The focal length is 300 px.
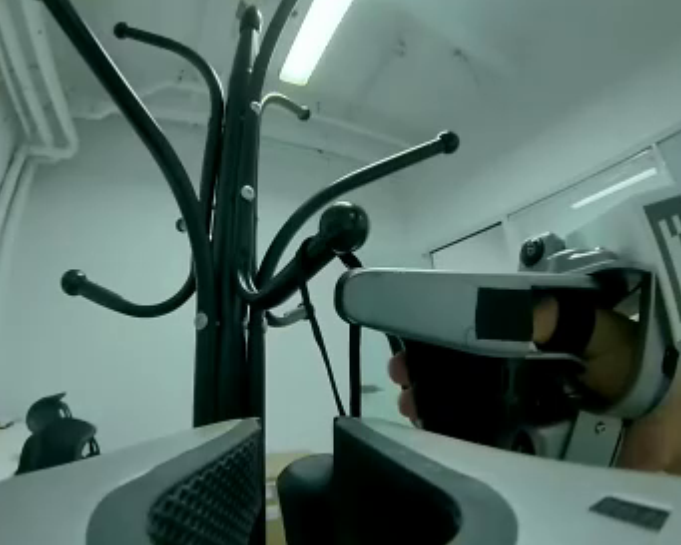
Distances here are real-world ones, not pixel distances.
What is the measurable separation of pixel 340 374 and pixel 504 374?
2716mm

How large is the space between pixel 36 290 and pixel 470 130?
4.182 meters

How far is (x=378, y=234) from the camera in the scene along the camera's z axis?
336.4 cm

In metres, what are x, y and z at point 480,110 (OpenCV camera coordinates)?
(1.485, -1.659, 2.842)

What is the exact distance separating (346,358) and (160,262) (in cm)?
183.4

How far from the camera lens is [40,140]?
150.1 centimetres

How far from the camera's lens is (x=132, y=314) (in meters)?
0.198

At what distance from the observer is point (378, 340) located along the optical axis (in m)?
2.968

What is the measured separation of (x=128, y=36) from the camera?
25.8 cm

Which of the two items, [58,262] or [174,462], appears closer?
[174,462]

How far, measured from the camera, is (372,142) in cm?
334.3

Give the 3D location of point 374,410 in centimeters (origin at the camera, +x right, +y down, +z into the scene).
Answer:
(35.3, 133.8, 280.3)

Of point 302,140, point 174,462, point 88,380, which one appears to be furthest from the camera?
point 302,140

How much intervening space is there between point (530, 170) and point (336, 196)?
2877mm

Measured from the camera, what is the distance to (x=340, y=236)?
0.128 meters

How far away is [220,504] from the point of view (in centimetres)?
6.8

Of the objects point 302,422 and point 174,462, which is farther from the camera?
point 302,422
